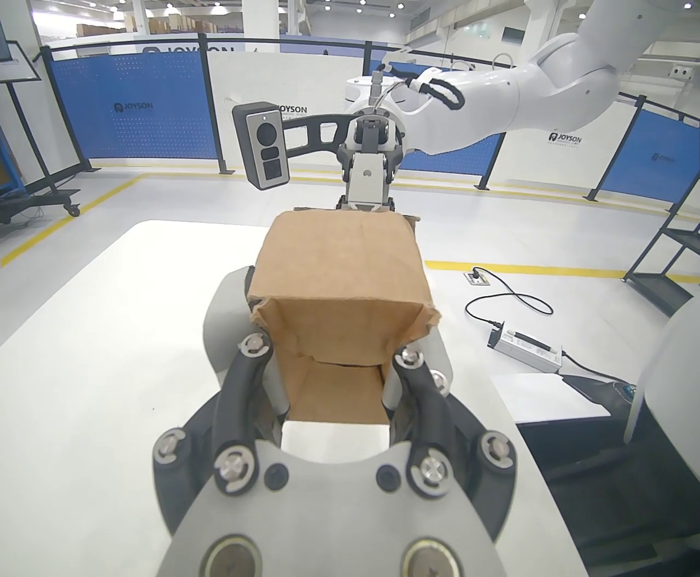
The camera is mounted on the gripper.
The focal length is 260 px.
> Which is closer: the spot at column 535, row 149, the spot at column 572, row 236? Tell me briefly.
Going with the spot at column 572, row 236.
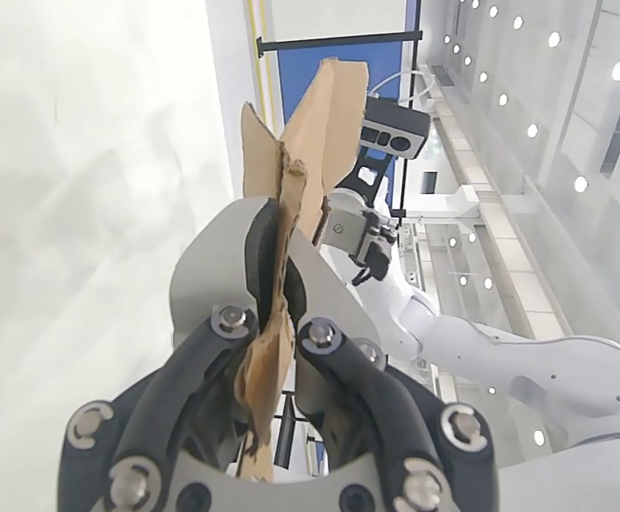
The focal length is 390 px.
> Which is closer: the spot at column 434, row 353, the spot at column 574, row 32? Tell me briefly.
Going with the spot at column 434, row 353.
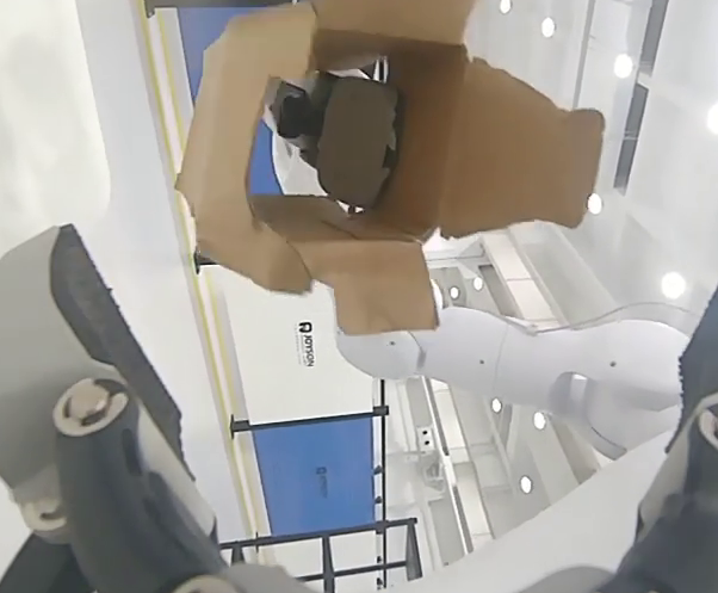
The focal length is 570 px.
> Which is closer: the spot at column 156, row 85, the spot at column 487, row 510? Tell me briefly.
Going with the spot at column 156, row 85.
